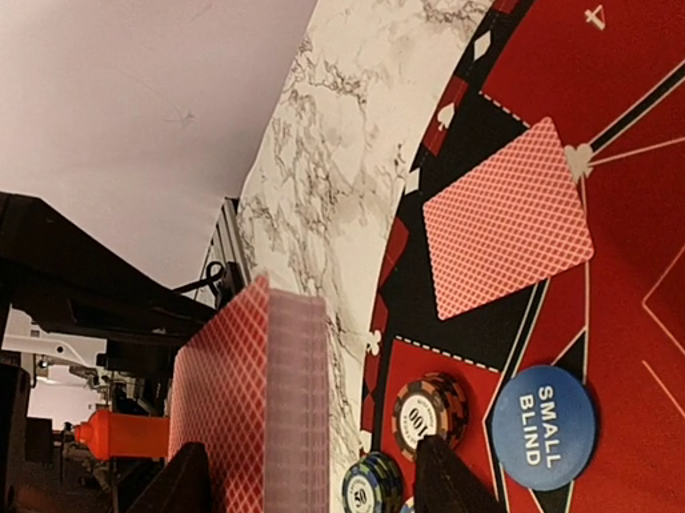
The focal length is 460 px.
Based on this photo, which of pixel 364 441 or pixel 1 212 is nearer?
pixel 1 212

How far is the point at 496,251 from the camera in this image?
0.637 feet

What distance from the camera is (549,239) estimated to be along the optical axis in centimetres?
17.0

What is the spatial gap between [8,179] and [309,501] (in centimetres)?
63.8

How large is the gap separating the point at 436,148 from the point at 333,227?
0.383ft

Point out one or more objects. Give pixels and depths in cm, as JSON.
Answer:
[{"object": "blue marker", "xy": [543, 427], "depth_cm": 15.5}]

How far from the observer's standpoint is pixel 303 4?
1.522 ft

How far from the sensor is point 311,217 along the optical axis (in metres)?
0.37

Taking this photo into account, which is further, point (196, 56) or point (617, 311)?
point (196, 56)

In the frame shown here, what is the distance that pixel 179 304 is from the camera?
0.410 ft

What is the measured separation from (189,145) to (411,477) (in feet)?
1.59

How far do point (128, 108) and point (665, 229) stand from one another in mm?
551

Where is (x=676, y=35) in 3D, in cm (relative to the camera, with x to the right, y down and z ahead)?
(12.1, -7.5, 12.1)

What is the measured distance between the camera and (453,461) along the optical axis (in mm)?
83

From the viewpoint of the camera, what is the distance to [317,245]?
35.1 centimetres

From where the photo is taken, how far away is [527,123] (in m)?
0.18

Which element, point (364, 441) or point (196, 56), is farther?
point (196, 56)

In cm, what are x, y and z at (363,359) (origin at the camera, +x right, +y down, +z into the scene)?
(1.3, 6.2, 27.4)
